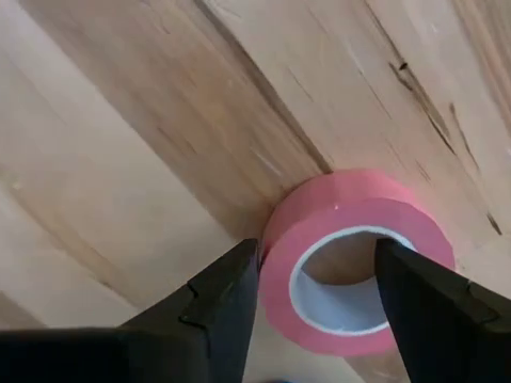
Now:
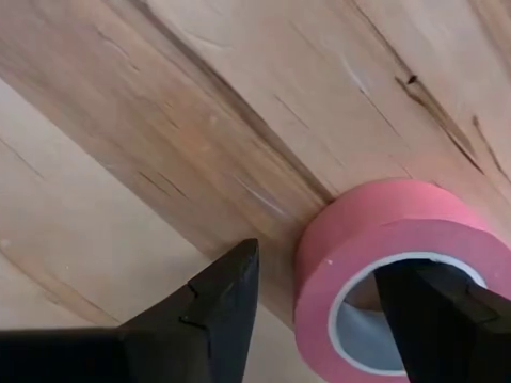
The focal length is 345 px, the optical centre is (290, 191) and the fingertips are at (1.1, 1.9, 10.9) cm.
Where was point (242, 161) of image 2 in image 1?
[252, 125]
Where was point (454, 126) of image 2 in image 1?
[435, 110]
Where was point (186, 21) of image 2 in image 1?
out of view
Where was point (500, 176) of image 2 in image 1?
[468, 157]
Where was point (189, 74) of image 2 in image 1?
[212, 40]
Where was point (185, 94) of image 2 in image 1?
[207, 58]
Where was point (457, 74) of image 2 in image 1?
[440, 65]
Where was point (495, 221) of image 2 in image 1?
[462, 196]
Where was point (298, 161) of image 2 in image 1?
[301, 130]
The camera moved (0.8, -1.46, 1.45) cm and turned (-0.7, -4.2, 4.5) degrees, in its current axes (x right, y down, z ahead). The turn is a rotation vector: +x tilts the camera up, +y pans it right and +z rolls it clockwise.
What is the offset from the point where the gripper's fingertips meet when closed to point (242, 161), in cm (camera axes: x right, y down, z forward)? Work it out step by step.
Match in image 1: (252, 125)
Lens distortion: small
Without the rotation = (252, 125) rotated by (0.7, 4.2, -4.5) degrees = (272, 123)
Shift in y = 123 - 161 = -38 px
Pixels from centre = 123 - 191 = -68 px
Depth = (focal length · move down - pixels from centre · move ahead) / shift = (345 · (-1.46) - (-68) · 1.45) / (-38) = (-503.7 - (-98.6)) / (-38) = -405.1 / (-38) = 10.7 cm
Right of the camera = (x - centre x) · depth / focal length = (242 - 290) · 10.7 / 345 = -1.5 cm
Down from the camera = (y - centre y) · depth / focal length = (161 - 191) · 10.7 / 345 = -0.9 cm
Offset = (right, down, depth) - fingertips = (-1.5, -0.9, 10.7) - (1.1, 1.9, 10.9) = (-2.6, -2.8, -0.2) cm
Would closing now pinch that exact spot? no
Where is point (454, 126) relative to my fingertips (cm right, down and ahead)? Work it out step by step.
Match in image 1: (435, 110)
Lens distortion: small
Without the rotation = (435, 110) rotated by (0.7, 4.2, -4.5) degrees = (459, 90)
Shift in y = 90 - 126 = -36 px
Pixels from centre = 90 - 191 = -101 px
Depth = (focal length · move down - pixels from centre · move ahead) / shift = (345 · (-1.46) - (-101) · 1.45) / (-36) = (-503.7 - (-146.45)) / (-36) = -357.25 / (-36) = 9.9 cm
Right of the camera = (x - centre x) · depth / focal length = (454 - 290) · 9.9 / 345 = 4.7 cm
Down from the camera = (y - centre y) · depth / focal length = (126 - 191) · 9.9 / 345 = -1.9 cm
Offset = (right, down, depth) - fingertips = (4.7, -1.9, 9.9) - (1.1, 1.9, 10.9) = (3.6, -3.8, -1.0) cm
Would closing now pinch that exact spot? no
